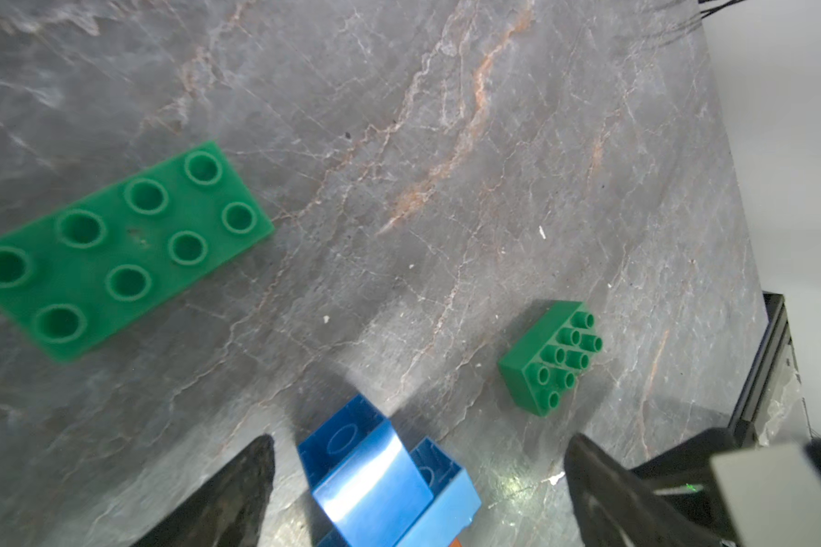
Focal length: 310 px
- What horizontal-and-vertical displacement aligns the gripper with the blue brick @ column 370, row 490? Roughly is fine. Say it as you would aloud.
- left by seventeen millimetres, down by twenty-five millimetres
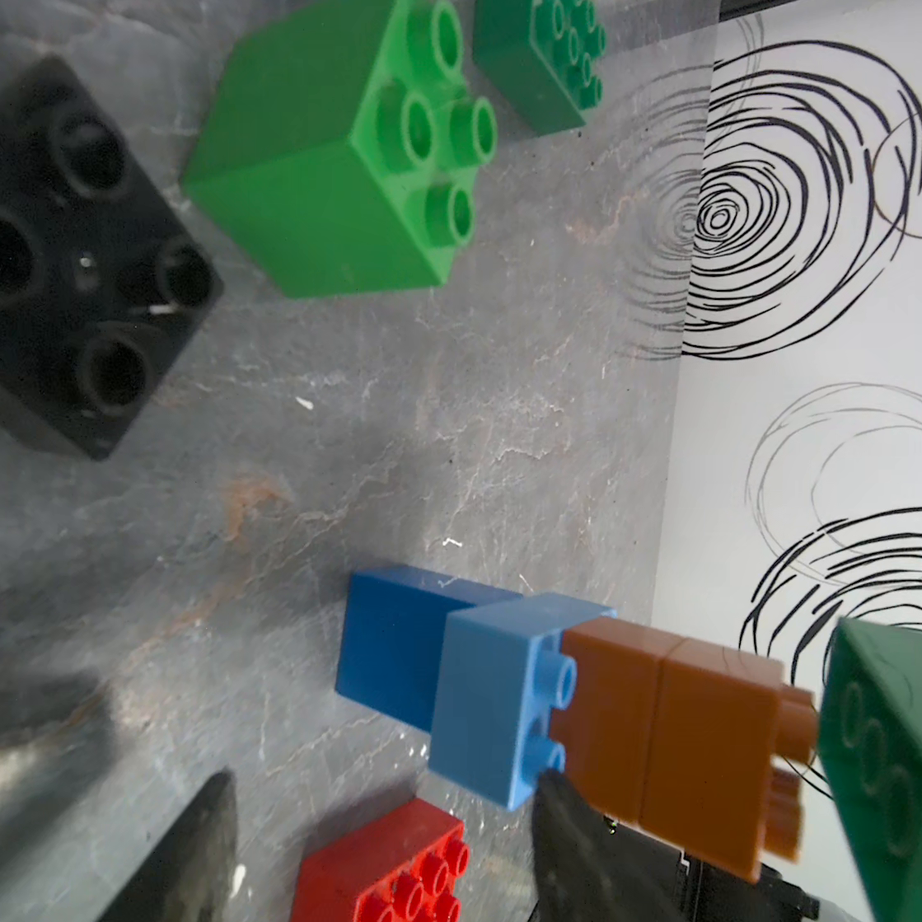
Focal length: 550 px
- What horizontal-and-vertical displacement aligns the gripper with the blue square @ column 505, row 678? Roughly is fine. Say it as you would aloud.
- right by twenty-four millimetres, up by eight millimetres
